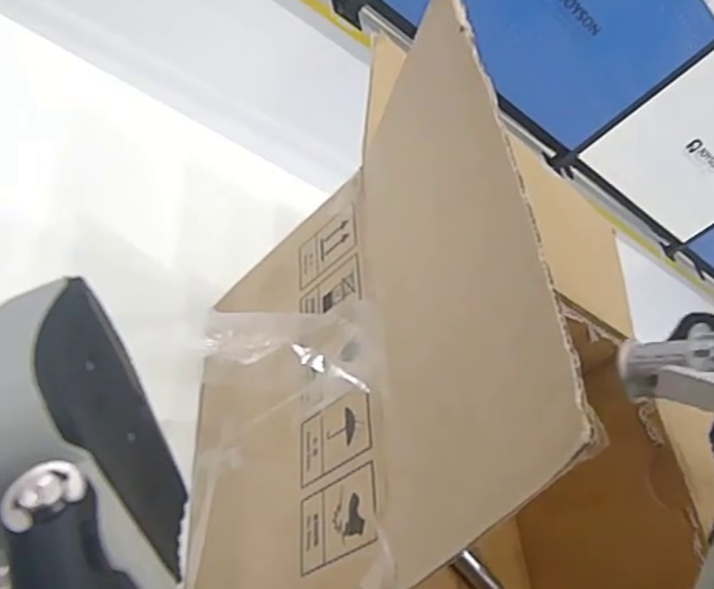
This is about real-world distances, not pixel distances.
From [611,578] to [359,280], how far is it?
324 millimetres

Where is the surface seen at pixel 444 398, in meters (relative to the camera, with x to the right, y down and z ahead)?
(0.030, 0.036, 0.223)

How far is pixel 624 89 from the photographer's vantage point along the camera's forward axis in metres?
3.080

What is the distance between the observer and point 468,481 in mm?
198

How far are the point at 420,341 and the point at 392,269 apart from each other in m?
0.047

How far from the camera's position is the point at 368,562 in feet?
0.801

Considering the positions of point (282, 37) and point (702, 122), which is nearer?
point (282, 37)

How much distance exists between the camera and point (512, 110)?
3.120m

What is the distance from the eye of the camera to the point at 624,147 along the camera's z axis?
134.25 inches

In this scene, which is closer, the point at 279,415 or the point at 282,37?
the point at 279,415

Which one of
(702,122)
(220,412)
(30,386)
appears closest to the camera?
(30,386)

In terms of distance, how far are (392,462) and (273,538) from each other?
8.3 cm

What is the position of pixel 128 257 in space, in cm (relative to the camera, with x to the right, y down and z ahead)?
(-14.8, -2.4, 44.3)

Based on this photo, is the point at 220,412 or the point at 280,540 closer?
the point at 280,540

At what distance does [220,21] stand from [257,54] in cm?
13.8

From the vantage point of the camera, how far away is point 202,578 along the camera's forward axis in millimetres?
335

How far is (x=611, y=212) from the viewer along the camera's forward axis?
3.725m

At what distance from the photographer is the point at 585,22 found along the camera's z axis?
2744mm

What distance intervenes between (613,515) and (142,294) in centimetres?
38.0

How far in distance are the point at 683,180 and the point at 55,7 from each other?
3.350 meters

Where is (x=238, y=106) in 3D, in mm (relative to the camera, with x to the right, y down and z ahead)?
(-317, -509, 1808)

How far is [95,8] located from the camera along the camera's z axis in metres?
1.625

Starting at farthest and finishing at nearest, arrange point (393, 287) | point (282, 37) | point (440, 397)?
point (282, 37) → point (393, 287) → point (440, 397)
